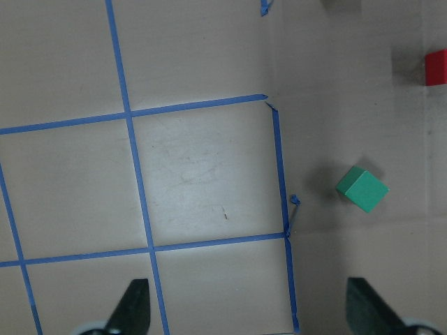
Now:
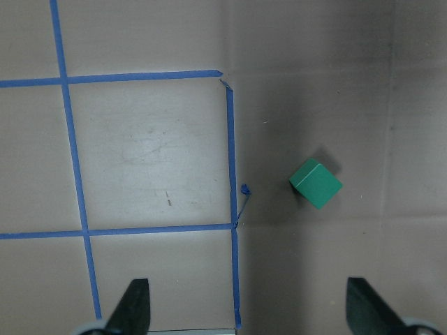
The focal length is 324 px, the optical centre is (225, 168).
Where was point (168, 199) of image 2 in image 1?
[225, 213]
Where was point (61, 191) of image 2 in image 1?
[128, 213]
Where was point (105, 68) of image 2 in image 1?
[163, 100]
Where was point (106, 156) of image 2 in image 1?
[167, 178]
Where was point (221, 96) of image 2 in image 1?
[268, 116]
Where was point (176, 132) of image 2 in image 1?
[229, 152]
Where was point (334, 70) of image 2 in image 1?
[370, 84]
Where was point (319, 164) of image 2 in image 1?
[365, 171]
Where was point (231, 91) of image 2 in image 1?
[276, 111]
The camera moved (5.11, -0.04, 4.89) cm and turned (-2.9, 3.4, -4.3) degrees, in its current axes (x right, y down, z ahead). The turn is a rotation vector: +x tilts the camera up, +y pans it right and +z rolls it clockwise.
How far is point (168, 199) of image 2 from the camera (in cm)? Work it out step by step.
In image 1: (225, 213)
Lens distortion: small
Corrected for the turn = (225, 213) rotated by (2.9, -3.4, 4.3) degrees = (203, 196)
Parallax in x = 203 − 168 = 35 px
Pixels from centre = 203 − 225 = -22 px
Depth = (focal length × move right − pixels from centre × move ahead) / parallax = (324 × 5.11 − (-22) × 4.89) / 35 = (1655.64 − (-107.58)) / 35 = 1763.22 / 35 = 50.4 cm
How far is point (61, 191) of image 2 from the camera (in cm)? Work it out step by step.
In image 1: (128, 213)
Lens distortion: small
Corrected for the turn = (128, 213) rotated by (2.9, -3.4, 4.3) degrees = (105, 189)
Parallax in x = 105 − 61 = 44 px
Pixels from centre = 105 − 225 = -120 px
Depth = (focal length × move right − pixels from centre × move ahead) / parallax = (324 × 5.11 − (-120) × 4.89) / 44 = (1655.64 − (-586.8)) / 44 = 2242.44 / 44 = 51.0 cm
